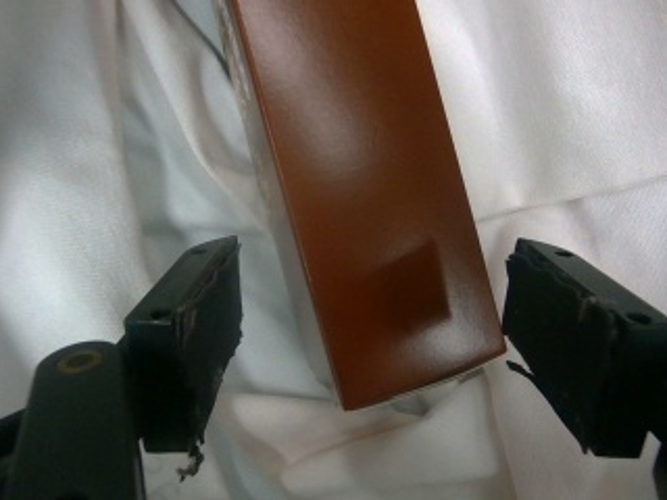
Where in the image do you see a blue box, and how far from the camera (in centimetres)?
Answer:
This photo doesn't show any blue box.
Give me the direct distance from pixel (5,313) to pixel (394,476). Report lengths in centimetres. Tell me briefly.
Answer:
It's about 14.1cm.
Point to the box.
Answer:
(378,209)
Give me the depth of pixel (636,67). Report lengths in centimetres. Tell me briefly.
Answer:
Estimated at 14.8cm.
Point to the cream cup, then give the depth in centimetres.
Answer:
There isn't a cream cup in this view.
